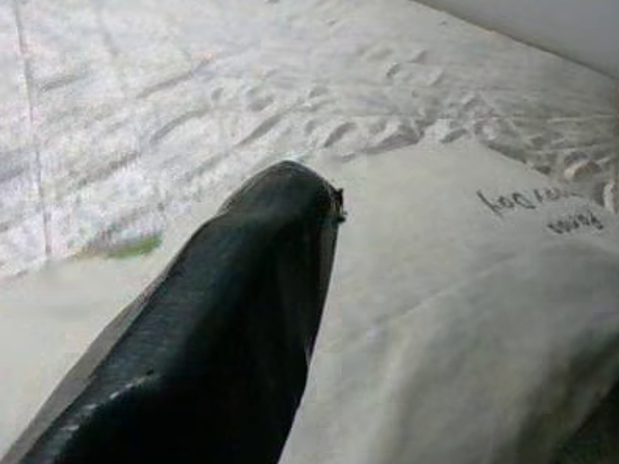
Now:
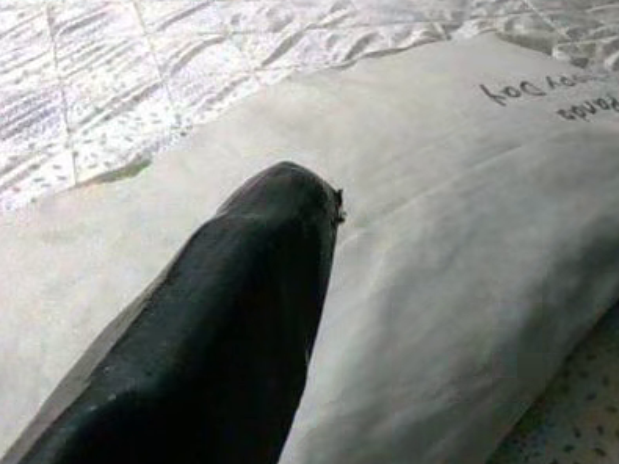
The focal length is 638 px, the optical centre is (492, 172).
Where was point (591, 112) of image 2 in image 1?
[574, 226]
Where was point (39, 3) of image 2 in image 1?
[17, 57]
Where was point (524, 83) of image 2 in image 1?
[515, 195]
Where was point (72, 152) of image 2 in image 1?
[44, 216]
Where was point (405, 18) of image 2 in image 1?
[380, 110]
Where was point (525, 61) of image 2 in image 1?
[512, 172]
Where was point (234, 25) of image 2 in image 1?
[214, 100]
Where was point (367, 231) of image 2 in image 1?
[384, 329]
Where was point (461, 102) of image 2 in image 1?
[462, 209]
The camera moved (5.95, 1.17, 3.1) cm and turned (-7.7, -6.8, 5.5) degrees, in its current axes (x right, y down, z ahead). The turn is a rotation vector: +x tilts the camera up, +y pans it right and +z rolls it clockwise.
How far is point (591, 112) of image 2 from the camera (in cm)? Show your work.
In image 1: (574, 226)
Lens distortion: small
With the camera's turn undone = (574, 226) rotated by (7.7, 6.8, -5.5) degrees = (653, 128)
Parallax in x = 653 - 591 = 62 px
Pixels from centre = 653 - 492 = 161 px
Depth = (focal length * move right - pixels from centre * move ahead) / parallax = (638 * 5.95 - 161 * 3.1) / 62 = (3796.1 - 499.1) / 62 = 3297 / 62 = 53.2 cm
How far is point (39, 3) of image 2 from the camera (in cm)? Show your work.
In image 1: (17, 57)
Lens distortion: small
With the camera's turn undone = (17, 57) rotated by (7.7, 6.8, -5.5) degrees = (103, 19)
Parallax in x = 103 - 39 = 64 px
Pixels from centre = 103 - 492 = -389 px
Depth = (focal length * move right - pixels from centre * move ahead) / parallax = (638 * 5.95 - (-389) * 3.1) / 64 = (3796.1 - (-1205.9)) / 64 = 5002 / 64 = 78.2 cm
